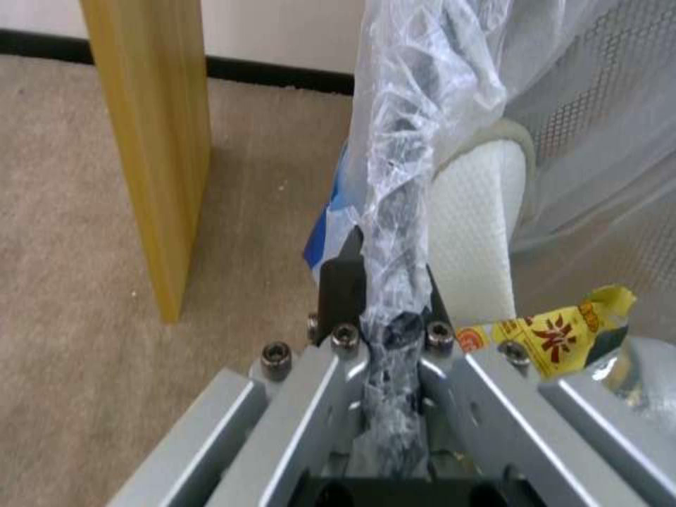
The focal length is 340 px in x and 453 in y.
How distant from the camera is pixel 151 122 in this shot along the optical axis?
40.4 centimetres

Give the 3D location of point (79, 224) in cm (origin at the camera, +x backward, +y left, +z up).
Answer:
(-62.9, 47.9, 4.0)

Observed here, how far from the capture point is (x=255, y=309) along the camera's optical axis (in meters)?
0.59

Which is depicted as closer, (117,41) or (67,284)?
(117,41)

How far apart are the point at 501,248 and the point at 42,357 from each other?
609 millimetres

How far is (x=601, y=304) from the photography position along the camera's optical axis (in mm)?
162

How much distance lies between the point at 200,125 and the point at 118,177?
20.2 centimetres

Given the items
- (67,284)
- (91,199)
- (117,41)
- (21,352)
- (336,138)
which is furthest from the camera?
(336,138)

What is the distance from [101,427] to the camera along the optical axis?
453 mm

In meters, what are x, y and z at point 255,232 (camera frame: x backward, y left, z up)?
(-0.686, 0.166, 0.032)

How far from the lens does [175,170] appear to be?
20.19 inches

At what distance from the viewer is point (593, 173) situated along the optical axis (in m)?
0.19

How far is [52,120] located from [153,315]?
514 mm

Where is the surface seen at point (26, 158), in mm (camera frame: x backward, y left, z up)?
(-696, 639, 144)

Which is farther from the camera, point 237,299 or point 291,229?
point 291,229

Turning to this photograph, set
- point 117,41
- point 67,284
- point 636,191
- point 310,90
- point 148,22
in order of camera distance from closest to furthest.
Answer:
point 636,191
point 117,41
point 148,22
point 67,284
point 310,90

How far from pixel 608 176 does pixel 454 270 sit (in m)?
0.10

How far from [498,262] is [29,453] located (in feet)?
1.84

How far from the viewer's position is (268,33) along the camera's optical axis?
91.9 centimetres

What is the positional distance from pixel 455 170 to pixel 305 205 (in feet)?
1.97

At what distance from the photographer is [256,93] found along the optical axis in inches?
38.15

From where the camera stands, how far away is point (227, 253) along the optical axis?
2.119 ft

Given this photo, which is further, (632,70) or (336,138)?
(336,138)
